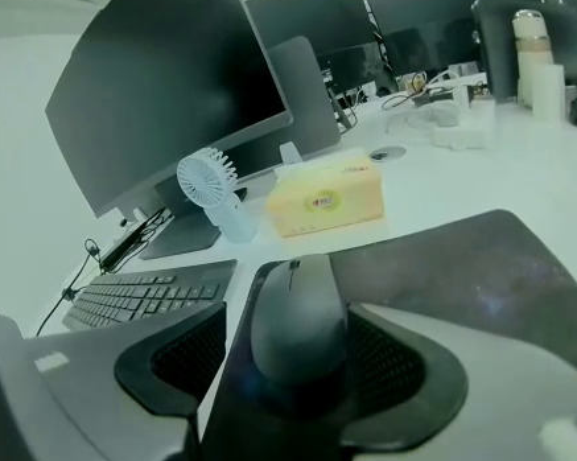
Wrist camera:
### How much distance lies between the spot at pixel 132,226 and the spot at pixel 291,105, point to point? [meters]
0.672 metres

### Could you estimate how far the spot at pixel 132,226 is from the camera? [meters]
0.611 metres

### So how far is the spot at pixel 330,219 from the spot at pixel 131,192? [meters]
0.368 metres

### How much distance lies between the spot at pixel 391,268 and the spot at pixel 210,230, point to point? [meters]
0.271 metres

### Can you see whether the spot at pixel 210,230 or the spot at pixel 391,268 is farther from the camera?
the spot at pixel 210,230

